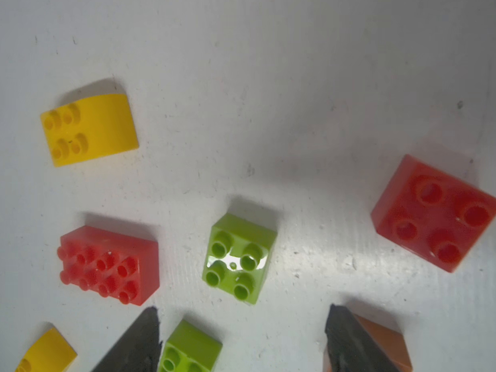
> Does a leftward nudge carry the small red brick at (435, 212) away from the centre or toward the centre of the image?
toward the centre
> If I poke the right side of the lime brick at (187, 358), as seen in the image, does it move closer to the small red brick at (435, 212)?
no
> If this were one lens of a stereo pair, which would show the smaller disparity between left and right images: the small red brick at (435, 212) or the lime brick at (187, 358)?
the lime brick
